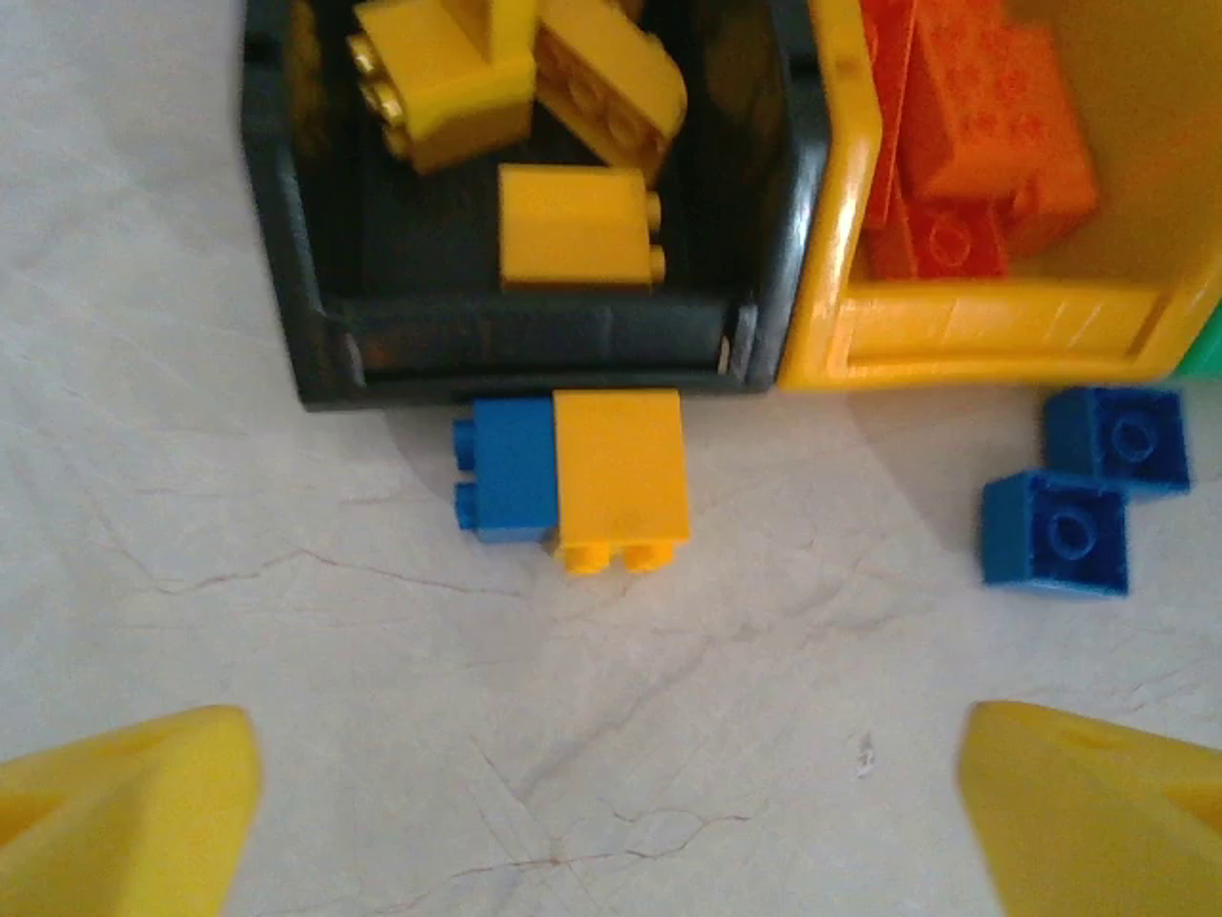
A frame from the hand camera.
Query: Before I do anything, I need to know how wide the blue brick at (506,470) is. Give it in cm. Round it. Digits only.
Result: 2
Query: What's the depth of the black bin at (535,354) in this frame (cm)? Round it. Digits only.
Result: 18
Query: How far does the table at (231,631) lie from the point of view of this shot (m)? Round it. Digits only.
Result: 0.19
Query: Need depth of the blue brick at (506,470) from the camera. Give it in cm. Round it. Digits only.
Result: 18
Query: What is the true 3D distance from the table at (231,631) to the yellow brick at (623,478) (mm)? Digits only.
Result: 108
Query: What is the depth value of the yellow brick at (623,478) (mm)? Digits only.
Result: 183
